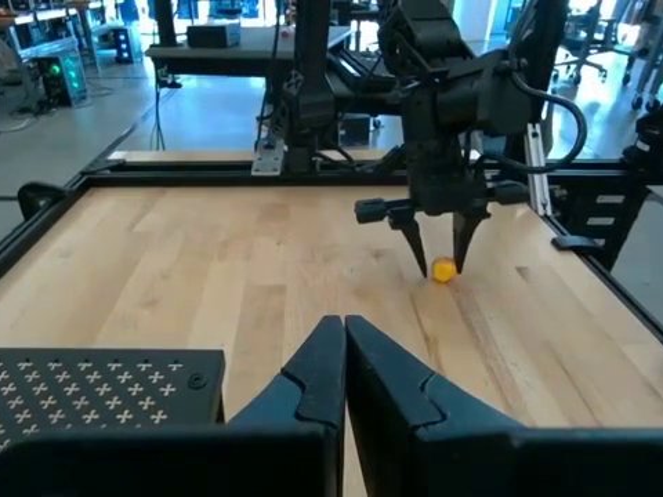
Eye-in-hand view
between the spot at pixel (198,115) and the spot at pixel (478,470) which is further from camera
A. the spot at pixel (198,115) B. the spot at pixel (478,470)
A
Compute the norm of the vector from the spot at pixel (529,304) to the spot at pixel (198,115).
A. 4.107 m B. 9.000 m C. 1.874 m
A
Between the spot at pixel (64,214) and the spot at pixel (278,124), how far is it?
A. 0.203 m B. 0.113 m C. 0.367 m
C
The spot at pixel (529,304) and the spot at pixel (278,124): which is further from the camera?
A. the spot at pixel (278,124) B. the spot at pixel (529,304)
A
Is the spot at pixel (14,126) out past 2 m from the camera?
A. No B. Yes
B
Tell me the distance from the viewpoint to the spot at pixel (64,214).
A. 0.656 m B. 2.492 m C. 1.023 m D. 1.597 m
A
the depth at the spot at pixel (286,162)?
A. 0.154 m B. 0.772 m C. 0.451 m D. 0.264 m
B
